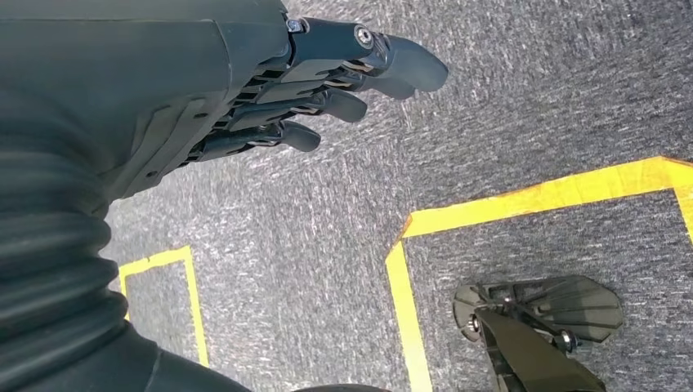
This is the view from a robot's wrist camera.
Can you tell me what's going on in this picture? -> A dark robotic hand and a robot's foot are seen from above over a grey carpet marked with yellow tape outlines.
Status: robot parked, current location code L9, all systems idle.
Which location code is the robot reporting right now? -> L9
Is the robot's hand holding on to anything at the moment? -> No, the hand looks empty, with its fingers extended over the floor.
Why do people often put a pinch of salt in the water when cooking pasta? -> It seasons the pasta as it cooks, giving it more flavour.
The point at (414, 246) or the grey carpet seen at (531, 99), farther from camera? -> The point at (414, 246), by depth.
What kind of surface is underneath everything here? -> It's a speckled grey carpeted floor.
